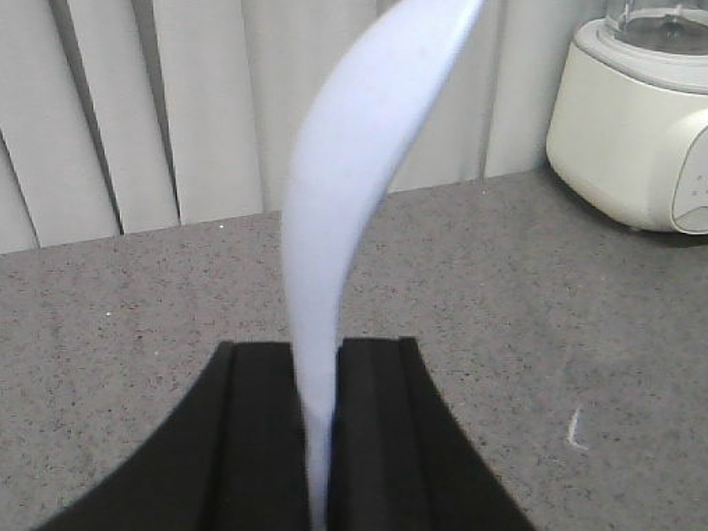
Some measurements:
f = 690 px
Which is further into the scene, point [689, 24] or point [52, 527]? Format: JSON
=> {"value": "point [689, 24]"}
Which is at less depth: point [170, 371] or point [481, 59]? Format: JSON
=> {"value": "point [170, 371]"}
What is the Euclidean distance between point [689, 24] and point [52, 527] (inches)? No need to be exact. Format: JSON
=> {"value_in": 29}
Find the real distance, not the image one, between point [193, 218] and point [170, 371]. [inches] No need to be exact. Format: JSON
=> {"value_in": 8}
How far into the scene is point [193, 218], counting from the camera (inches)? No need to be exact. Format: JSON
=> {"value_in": 29}
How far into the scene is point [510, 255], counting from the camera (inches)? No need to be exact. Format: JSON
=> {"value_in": 28}
